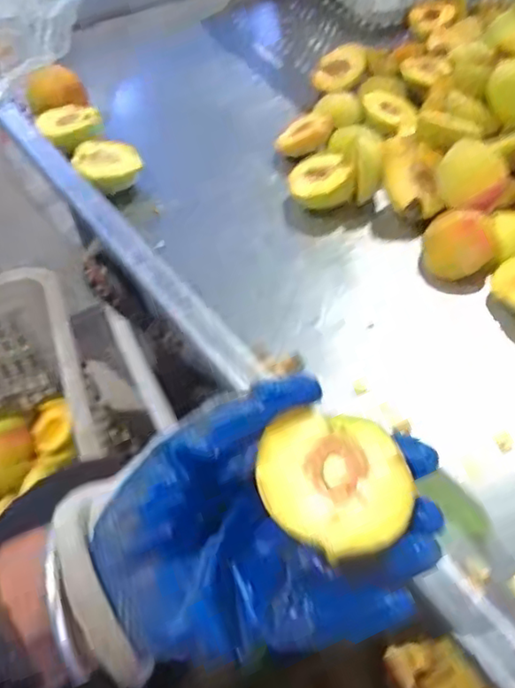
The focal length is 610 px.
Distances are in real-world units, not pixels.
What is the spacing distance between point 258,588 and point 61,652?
0.265 ft

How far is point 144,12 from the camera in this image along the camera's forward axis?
2.826 ft

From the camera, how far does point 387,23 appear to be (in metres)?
0.826

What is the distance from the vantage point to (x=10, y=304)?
2.384ft

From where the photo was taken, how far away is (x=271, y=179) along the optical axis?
58.3cm

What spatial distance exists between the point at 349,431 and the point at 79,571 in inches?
4.81

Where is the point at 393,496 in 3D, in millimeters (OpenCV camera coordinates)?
(55, 61, 244)

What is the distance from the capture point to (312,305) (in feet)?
1.578

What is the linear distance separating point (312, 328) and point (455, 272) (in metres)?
0.125

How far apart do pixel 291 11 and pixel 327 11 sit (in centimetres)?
5.5

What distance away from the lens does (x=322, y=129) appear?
591 millimetres

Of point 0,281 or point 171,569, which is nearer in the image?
point 171,569

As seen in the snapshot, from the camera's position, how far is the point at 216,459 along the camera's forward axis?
25.8 cm

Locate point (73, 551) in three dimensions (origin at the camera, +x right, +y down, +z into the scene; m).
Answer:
(-0.074, 0.084, 0.259)

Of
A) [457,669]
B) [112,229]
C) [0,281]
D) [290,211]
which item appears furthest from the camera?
[0,281]

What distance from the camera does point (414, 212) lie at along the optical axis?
512 mm

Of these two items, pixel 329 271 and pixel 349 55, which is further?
pixel 349 55

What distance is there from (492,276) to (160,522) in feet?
1.107

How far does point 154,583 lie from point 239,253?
332 millimetres

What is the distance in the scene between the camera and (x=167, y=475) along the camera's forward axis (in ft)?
0.842

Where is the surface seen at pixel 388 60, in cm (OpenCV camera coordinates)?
(15.6, -33.9, 70.2)

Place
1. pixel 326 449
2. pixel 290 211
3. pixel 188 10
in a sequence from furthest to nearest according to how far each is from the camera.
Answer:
pixel 188 10
pixel 290 211
pixel 326 449

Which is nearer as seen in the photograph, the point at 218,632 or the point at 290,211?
the point at 218,632
